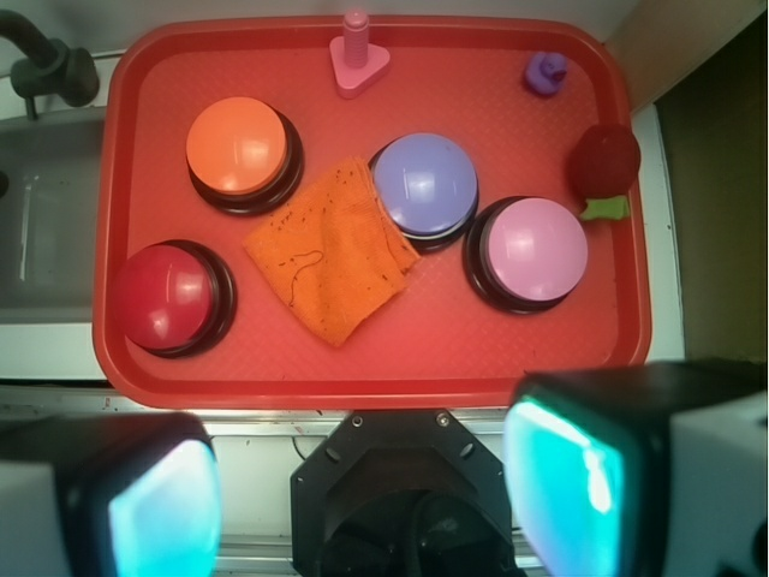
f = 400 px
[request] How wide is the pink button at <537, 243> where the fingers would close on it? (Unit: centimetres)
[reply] The pink button at <537, 243>: about 7.0 cm.
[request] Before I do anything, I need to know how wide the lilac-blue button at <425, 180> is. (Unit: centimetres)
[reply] Maybe 6.8 cm.
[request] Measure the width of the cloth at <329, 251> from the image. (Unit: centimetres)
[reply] Maybe 9.6 cm.
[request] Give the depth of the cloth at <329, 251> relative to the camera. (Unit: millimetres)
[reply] About 268 mm from the camera.
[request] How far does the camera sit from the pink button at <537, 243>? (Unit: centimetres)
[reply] 26.6 cm from the camera.
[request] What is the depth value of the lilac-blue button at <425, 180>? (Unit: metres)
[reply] I'd say 0.272 m.
